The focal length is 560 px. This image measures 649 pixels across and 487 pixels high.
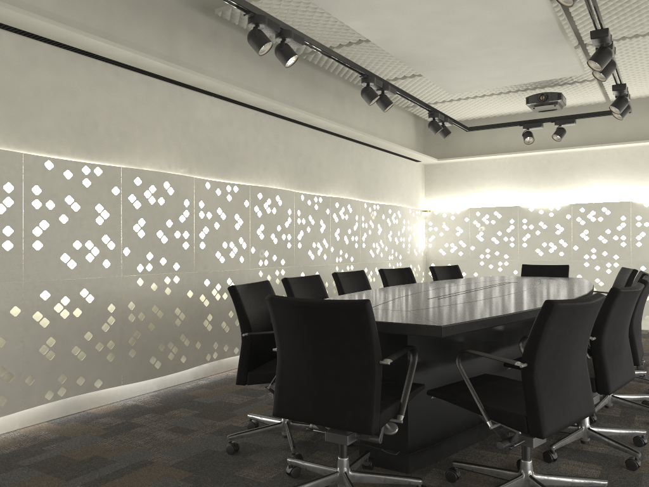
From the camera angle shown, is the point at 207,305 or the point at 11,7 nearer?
the point at 11,7

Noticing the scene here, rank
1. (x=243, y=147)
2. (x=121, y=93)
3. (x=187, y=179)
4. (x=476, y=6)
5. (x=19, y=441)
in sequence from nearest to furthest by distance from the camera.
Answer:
(x=19, y=441) < (x=476, y=6) < (x=121, y=93) < (x=187, y=179) < (x=243, y=147)

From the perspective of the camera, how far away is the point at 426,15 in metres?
2.98

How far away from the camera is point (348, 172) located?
5792 millimetres

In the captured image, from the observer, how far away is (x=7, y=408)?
2.77 metres

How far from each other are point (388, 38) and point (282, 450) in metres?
2.35

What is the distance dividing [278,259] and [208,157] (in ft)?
3.57

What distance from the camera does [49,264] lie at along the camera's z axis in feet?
9.68

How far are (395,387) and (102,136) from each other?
2292 mm

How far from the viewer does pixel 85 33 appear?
2.91 m

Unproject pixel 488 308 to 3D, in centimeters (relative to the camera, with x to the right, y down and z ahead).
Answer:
(71, 28, 244)

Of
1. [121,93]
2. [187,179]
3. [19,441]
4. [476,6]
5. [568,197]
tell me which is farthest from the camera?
[568,197]

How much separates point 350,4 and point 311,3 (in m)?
0.88

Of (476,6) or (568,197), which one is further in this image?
(568,197)

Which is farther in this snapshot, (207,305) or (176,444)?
(207,305)

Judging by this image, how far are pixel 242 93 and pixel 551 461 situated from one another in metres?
3.00

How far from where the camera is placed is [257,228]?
4432 millimetres

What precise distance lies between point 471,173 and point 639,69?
2.48 m

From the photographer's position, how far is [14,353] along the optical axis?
110 inches

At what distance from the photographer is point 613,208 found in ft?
20.4

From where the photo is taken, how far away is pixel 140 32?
355 centimetres

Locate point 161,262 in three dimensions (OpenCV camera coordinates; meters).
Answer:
(-1.07, 0.13, 3.68)

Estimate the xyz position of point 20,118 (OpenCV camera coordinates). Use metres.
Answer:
(-1.57, -0.64, 2.90)
